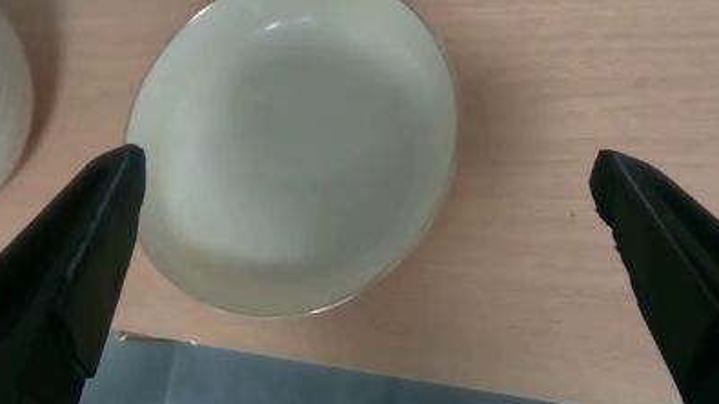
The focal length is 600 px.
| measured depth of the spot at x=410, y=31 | 24 centimeters |
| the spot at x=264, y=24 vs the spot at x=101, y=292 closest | the spot at x=101, y=292 |
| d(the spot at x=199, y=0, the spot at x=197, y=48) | 4 centimeters |
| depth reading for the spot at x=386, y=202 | 23 centimeters |
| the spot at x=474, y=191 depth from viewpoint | 23 centimeters |
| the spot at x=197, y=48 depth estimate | 26 centimeters |
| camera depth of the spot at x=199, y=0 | 29 centimeters |
